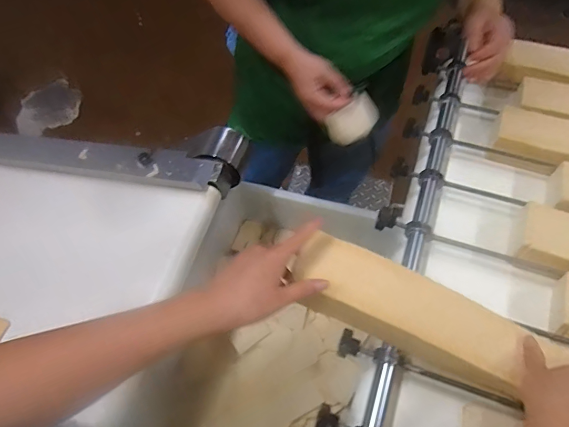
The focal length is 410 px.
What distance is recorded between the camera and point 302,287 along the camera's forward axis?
0.41 metres

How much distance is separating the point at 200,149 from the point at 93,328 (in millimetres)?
477

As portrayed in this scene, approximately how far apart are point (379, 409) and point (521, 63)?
682 mm

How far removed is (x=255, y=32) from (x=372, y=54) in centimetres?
22.3

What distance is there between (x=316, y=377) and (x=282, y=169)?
555 mm

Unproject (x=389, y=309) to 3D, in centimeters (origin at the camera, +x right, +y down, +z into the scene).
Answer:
(11.7, 10.8, 46.2)

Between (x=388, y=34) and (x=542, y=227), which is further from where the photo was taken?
(x=388, y=34)

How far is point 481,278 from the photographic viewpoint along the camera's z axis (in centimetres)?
59.1

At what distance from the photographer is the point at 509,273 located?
58.7 centimetres

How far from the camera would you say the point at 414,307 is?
470mm

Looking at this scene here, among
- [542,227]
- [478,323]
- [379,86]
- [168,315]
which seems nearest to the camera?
[168,315]

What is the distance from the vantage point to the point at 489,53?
2.130 feet

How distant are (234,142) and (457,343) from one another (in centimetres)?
53.1

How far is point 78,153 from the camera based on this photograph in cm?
82.0

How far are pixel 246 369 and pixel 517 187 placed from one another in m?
0.59

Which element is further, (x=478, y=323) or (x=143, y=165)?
(x=143, y=165)

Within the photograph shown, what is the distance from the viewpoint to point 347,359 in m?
0.81

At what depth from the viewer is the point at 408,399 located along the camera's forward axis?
1.683 ft

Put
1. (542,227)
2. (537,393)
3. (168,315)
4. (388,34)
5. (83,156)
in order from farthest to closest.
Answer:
(83,156), (388,34), (542,227), (537,393), (168,315)

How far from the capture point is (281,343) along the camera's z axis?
83.2 centimetres

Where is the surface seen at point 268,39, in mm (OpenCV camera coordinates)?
(-28, -291, 688)

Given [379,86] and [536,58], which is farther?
[379,86]

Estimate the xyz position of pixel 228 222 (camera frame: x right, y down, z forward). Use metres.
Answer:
(-0.120, 0.019, 0.868)
